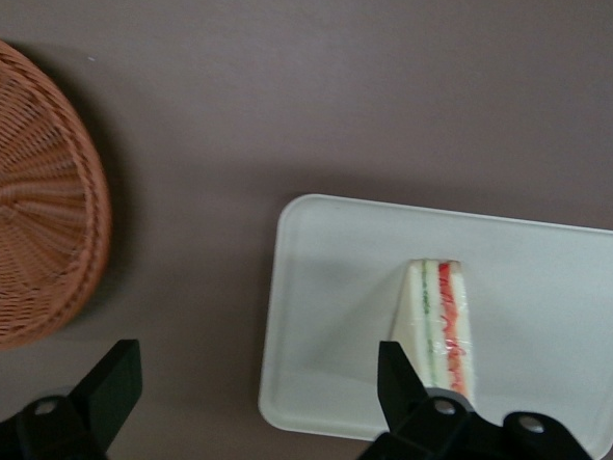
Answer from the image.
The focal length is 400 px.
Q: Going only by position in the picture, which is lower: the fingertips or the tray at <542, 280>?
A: the fingertips
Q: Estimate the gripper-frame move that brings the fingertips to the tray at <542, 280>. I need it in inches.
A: 10 in to the right, 2 in down, 9 in forward
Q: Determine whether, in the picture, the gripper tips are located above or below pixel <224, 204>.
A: below
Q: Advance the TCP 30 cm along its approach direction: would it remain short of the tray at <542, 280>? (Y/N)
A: N
